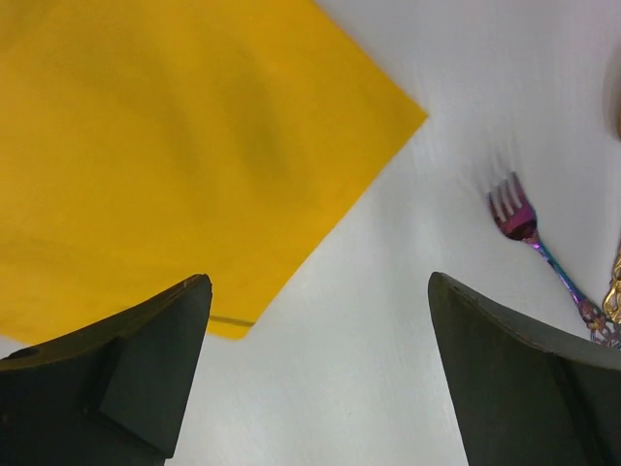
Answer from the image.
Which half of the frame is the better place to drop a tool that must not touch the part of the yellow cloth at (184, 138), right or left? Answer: right
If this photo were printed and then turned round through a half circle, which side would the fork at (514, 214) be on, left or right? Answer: left
